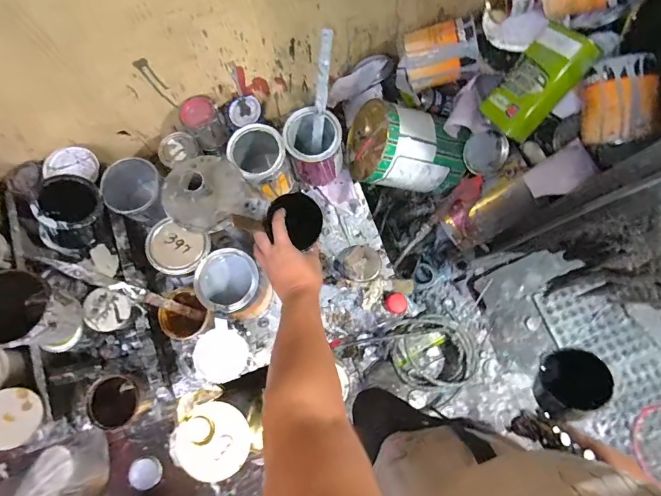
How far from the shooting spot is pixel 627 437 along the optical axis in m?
1.29

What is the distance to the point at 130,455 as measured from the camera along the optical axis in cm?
125.7

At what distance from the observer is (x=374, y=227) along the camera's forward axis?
2.717 ft

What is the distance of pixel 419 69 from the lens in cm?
77.0

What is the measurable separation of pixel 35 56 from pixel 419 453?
2.527 feet

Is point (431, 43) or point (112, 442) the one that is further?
point (112, 442)

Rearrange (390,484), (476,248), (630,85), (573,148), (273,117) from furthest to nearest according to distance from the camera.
1. (476,248)
2. (273,117)
3. (573,148)
4. (630,85)
5. (390,484)

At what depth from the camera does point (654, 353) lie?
1338mm

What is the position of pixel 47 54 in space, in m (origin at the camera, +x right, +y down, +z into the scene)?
(-0.406, -0.278, 0.555)

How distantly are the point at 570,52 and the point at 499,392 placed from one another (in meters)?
1.08

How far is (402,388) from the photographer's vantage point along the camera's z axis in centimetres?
126.5

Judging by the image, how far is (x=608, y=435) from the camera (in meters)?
1.28

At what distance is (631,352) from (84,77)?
1730 millimetres

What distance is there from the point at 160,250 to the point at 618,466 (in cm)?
69.7

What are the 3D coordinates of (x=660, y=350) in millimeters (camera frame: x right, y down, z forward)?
(1136, 353, 1332)

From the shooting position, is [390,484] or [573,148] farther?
[573,148]

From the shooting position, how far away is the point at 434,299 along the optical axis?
1.36m

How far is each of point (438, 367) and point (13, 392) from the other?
3.749ft

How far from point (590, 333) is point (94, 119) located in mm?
1580

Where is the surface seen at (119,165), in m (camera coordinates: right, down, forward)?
(-0.397, -0.155, 0.728)

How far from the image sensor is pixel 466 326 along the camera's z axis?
53.33 inches

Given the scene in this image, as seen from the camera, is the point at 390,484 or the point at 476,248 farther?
the point at 476,248

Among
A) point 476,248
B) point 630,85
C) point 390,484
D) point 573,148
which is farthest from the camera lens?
point 476,248
